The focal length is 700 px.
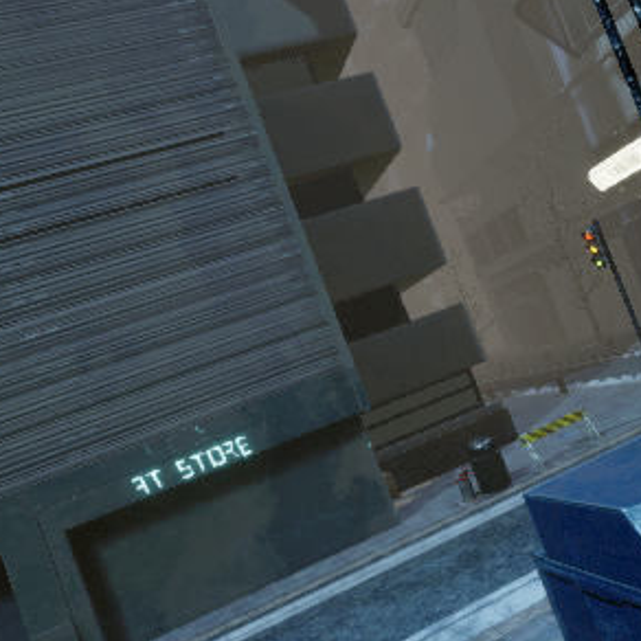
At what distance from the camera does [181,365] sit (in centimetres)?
1214

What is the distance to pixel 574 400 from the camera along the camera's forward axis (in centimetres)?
1853

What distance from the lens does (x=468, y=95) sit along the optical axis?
41.8m

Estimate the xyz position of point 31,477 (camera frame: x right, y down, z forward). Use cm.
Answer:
(-444, 246, 1147)

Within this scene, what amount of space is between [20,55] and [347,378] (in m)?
7.81

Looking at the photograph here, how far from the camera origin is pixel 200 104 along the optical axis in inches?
509

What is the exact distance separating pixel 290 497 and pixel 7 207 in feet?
22.1

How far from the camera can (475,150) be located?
43.2 m

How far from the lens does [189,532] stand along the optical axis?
1197 cm

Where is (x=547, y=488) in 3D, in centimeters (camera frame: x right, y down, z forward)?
(118, 87, 352)

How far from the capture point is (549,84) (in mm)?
34251

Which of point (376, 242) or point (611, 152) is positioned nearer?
point (376, 242)

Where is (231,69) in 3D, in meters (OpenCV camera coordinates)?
(-1.56, -4.60, 13.15)

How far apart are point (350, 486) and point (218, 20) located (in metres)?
8.77

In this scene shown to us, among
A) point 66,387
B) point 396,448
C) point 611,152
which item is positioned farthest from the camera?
point 611,152

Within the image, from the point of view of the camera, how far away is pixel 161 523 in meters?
11.9

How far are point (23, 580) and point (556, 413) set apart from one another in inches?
491

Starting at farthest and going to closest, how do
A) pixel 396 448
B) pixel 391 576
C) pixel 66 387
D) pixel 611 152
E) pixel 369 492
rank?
pixel 611 152 > pixel 396 448 > pixel 369 492 > pixel 66 387 > pixel 391 576

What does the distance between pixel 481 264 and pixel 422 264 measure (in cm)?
3290

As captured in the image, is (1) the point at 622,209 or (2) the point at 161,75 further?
(1) the point at 622,209

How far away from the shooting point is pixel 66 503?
37.7ft

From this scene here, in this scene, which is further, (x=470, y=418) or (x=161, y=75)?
(x=470, y=418)

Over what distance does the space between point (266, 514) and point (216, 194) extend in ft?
18.6
